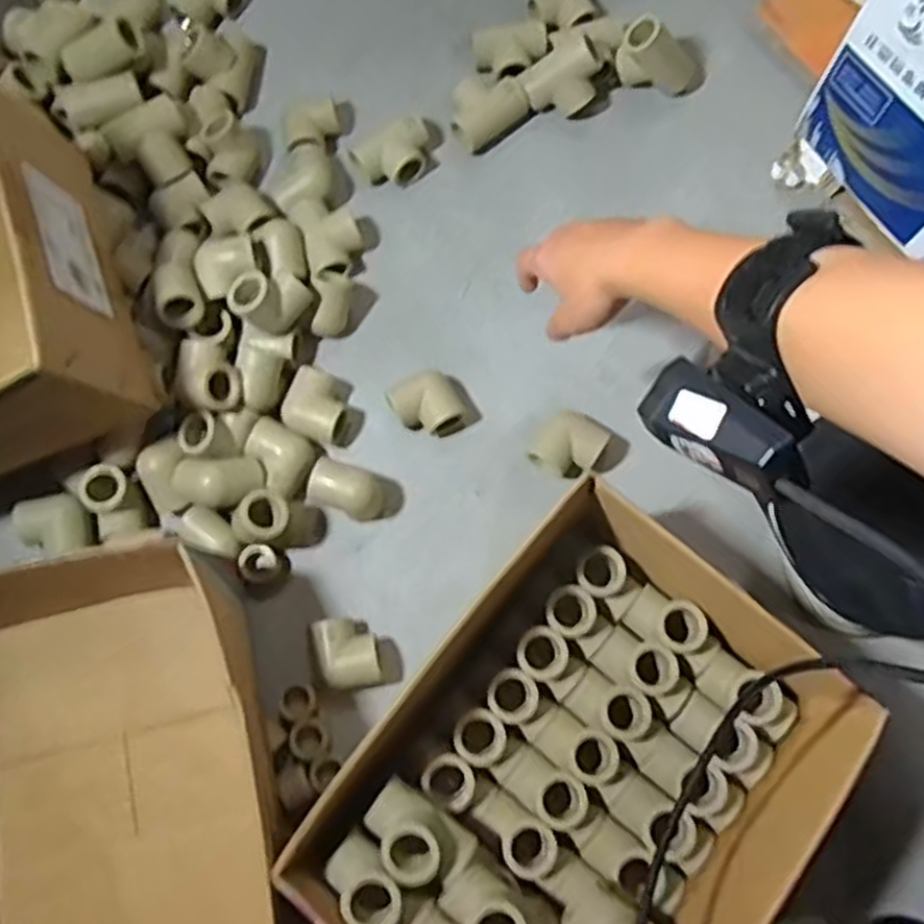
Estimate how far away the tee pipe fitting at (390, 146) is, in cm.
66.8
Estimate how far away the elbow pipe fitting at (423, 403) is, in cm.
60.5
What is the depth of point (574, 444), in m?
0.59
